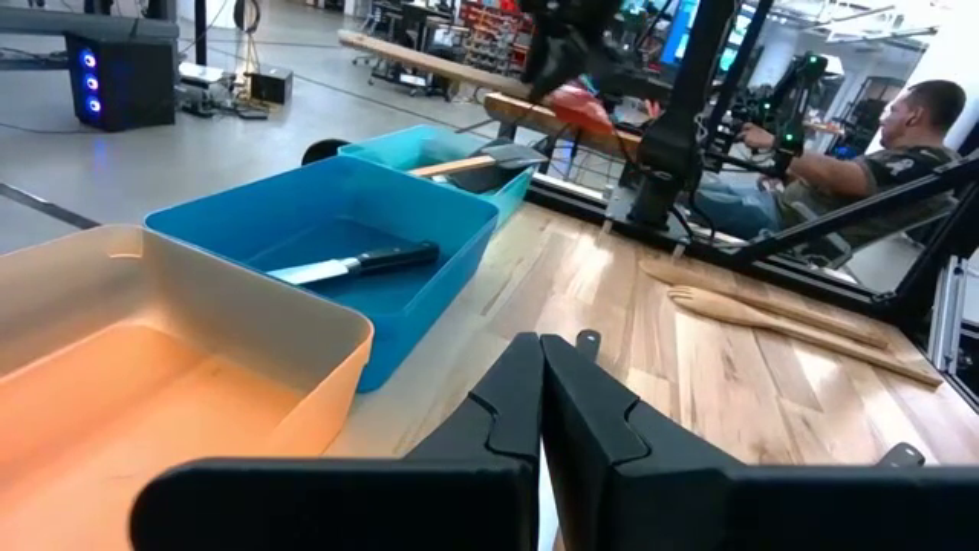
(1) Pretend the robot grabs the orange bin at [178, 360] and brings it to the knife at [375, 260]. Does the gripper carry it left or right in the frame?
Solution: right
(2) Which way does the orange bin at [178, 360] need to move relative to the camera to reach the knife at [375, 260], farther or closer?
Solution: farther
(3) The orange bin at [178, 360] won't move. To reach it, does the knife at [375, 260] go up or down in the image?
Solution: down
